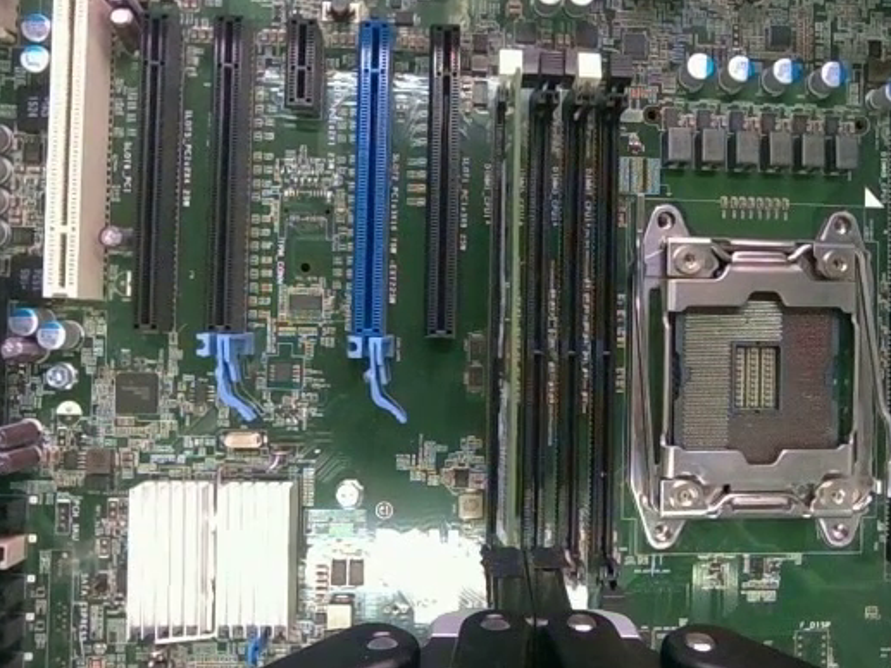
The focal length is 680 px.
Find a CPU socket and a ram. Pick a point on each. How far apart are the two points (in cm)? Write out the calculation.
CPU socket: at (750, 364), depth ≈ 20.7 cm
Ram: at (507, 312), depth ≈ 20.4 cm
Offset in the image plane ≈ 7.6 cm
Depth offset = 20.7 - 20.4 = 0.3 cm
Distance = √(offset in the image plane² + depth offset²) = √(7.6² + 0.3²) = 7.6 cm
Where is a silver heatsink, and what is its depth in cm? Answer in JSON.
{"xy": [209, 558], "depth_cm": 19.1}
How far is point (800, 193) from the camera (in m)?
0.212
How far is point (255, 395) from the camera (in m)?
0.200
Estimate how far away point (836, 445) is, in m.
0.209
